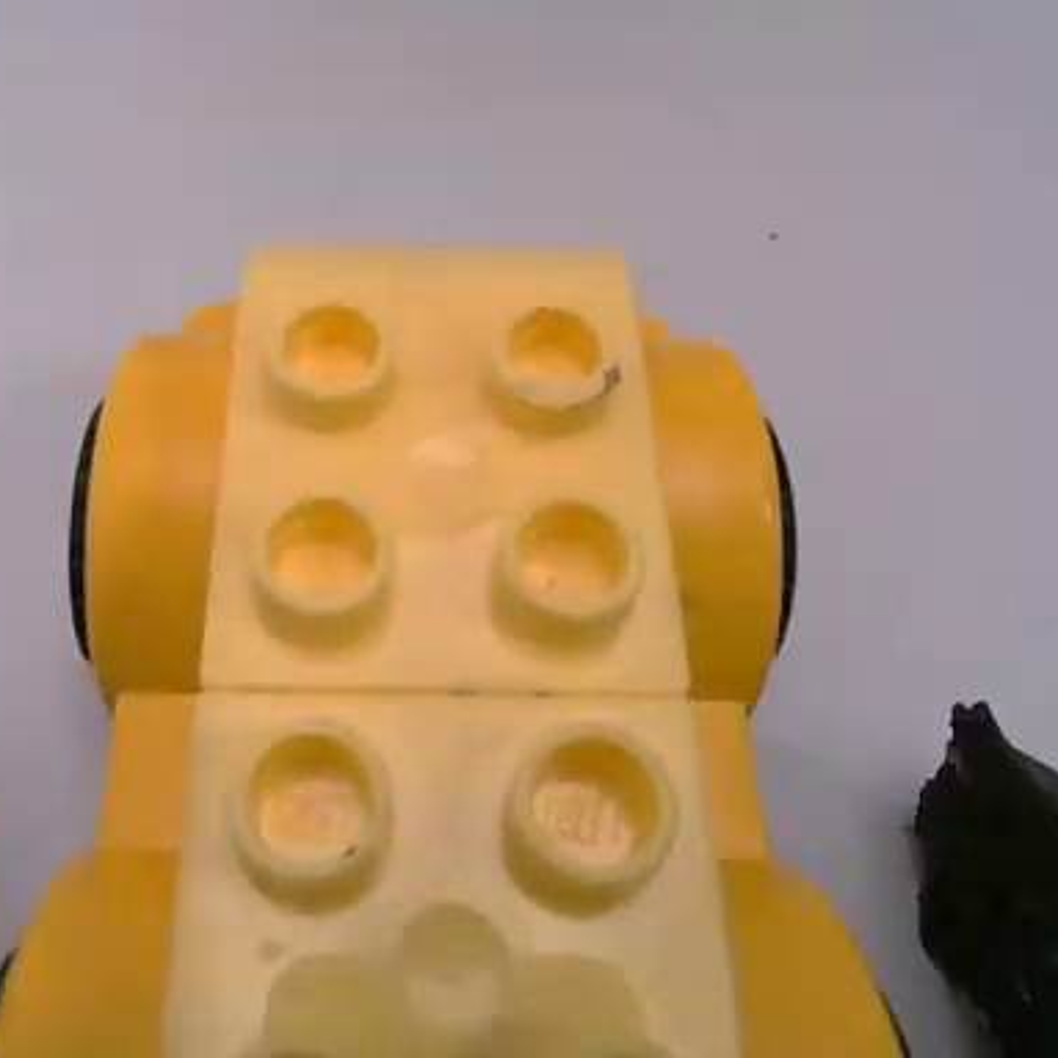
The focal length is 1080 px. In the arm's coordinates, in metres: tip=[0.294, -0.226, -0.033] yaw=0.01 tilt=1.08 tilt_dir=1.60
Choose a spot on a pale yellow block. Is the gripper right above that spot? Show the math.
Pale yellow block: at (393, 410)
Going straight down, the gripper lands at: (388, 796)
Error right in the picture ≈ 0.002 m
Error up in the picture ≈ 0.019 m
Picture right, in the arm's axes = (cos(yaw), sin(yaw)) = (cos(0.01), sin(0.01)) = (1.000, 0.010)
Picture up, in the arm's axes = (-sin(yaw), cos(yaw)) = (-0.010, 1.000)
Move = error right × picture right + error up × picture up = 0.002 × (1.000, 0.010) + 0.019 × (-0.010, 1.000) = (0.002, 0.019) m
Goal = tip + move = (0.294, -0.226) + (0.002, 0.019) = (0.296, -0.207) m
Length of the move = √(0.002² + 0.019²) = 0.019 m
Lined up (within 0.02 m)? 0.019 < 0.02, so yes
